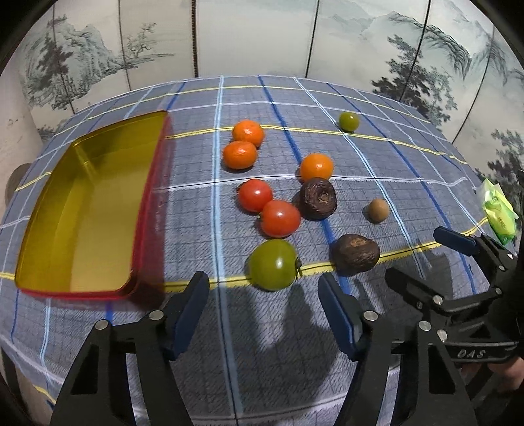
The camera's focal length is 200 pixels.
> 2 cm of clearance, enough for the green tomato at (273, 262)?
nope
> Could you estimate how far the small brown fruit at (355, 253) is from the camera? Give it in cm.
~14.7 cm
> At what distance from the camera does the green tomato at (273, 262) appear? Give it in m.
~0.132 m
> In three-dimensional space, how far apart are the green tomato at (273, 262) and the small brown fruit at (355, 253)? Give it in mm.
~68 mm
